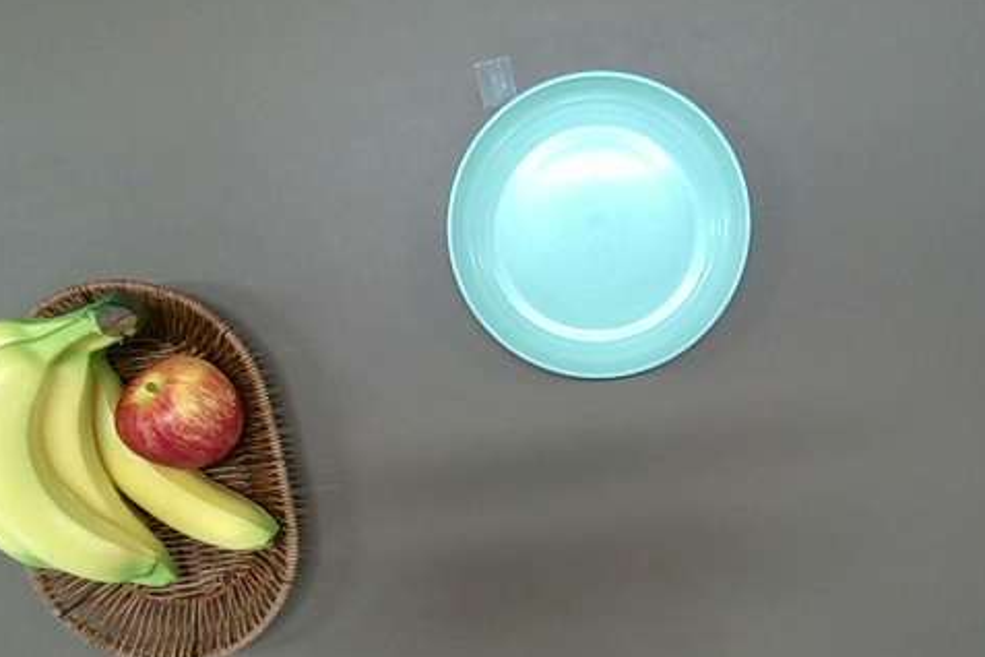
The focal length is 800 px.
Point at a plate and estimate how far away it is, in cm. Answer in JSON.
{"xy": [599, 226], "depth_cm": 54.4}
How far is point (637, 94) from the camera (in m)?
0.52
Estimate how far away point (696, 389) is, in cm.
56.2
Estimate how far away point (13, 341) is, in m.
0.48
